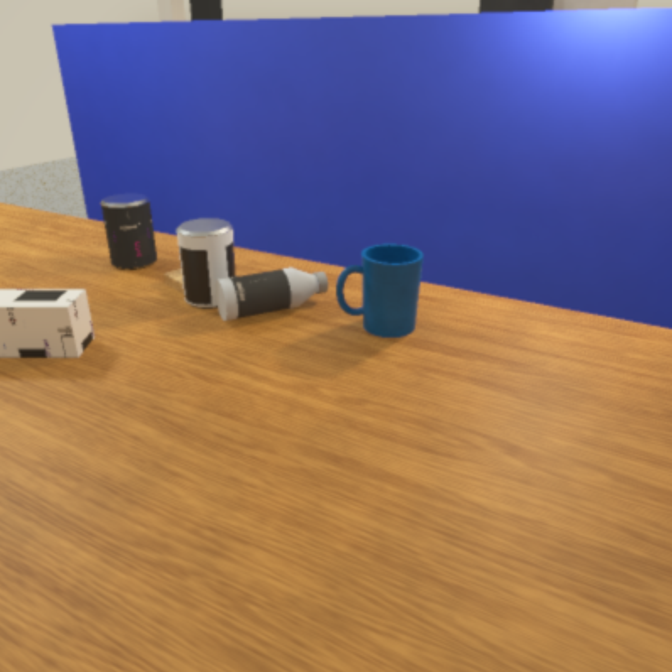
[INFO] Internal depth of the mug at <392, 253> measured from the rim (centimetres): 9
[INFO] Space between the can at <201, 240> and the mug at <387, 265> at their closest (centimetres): 16
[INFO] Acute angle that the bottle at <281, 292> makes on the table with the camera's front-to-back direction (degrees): 64
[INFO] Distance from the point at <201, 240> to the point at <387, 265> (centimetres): 25
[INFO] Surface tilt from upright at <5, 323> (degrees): 0
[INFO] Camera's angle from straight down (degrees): 62
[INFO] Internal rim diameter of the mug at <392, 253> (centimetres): 7
